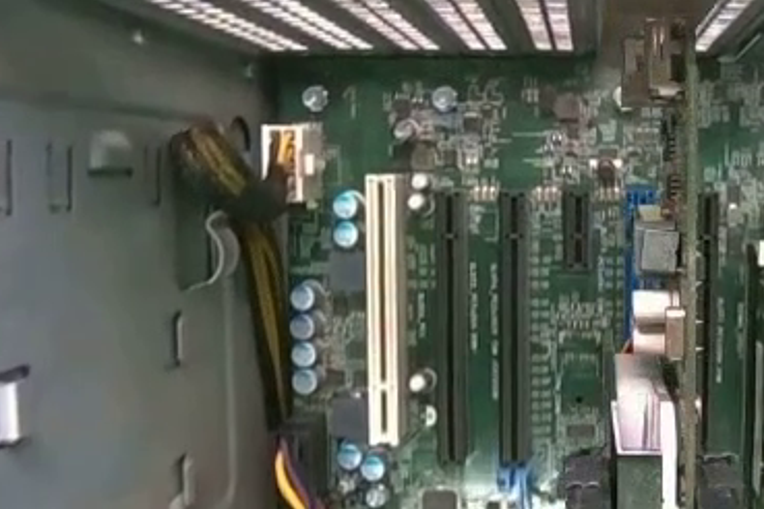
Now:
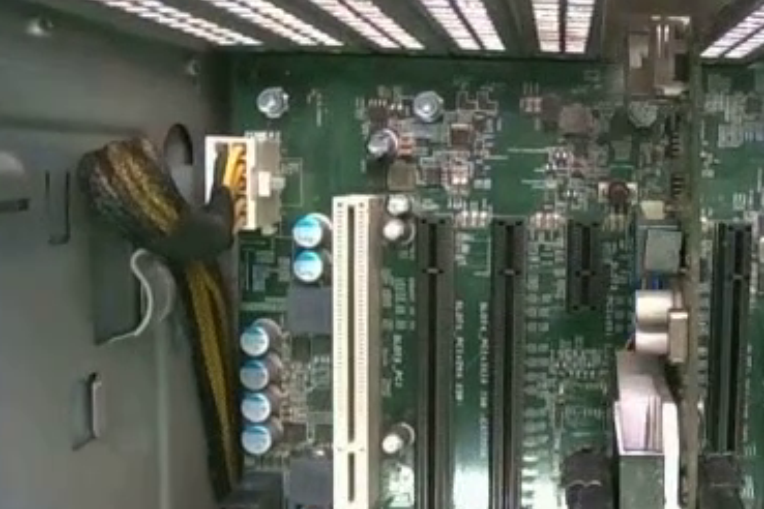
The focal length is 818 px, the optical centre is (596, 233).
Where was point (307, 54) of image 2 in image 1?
[342, 57]
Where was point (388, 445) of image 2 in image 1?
[414, 385]
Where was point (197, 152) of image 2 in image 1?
[254, 139]
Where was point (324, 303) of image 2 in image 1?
[359, 265]
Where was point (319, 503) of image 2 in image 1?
[357, 437]
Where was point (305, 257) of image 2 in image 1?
[343, 227]
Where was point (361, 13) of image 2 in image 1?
[387, 20]
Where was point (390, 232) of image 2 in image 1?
[413, 204]
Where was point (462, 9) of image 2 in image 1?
[466, 15]
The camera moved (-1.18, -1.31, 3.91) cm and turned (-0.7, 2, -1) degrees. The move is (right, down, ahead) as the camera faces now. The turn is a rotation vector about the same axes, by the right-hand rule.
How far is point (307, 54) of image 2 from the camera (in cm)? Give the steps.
Match in image 1: (342, 57)
Lens distortion: small
Without the rotation = (342, 57) rotated by (0.7, -2, 1) degrees = (313, 40)
Disparity in y = 40 − 54 = -14 px
Pixels from centre = 40 − 233 = -193 px
Depth = (focal length × move down − pixels from centre × move ahead) ÷ disparity = (818 × (-1.31) − (-193) × 3.91) ÷ (-14) = (-1071.58 − (-754.63)) ÷ (-14) = -316.95 ÷ (-14) = 22.6 cm
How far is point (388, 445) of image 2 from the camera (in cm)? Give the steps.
Match in image 1: (414, 385)
Lens distortion: small
Without the rotation = (414, 385) rotated by (0.7, -2, 1) degrees = (382, 372)
Disparity in y = 372 − 445 = -73 px
Pixels from centre = 372 − 233 = 139 px
Depth = (focal length × move down − pixels from centre × move ahead) ÷ disparity = (818 × (-1.31) − 139 × 3.91) ÷ (-73) = (-1071.58 − 543.49) ÷ (-73) = -1615.07 ÷ (-73) = 22.1 cm
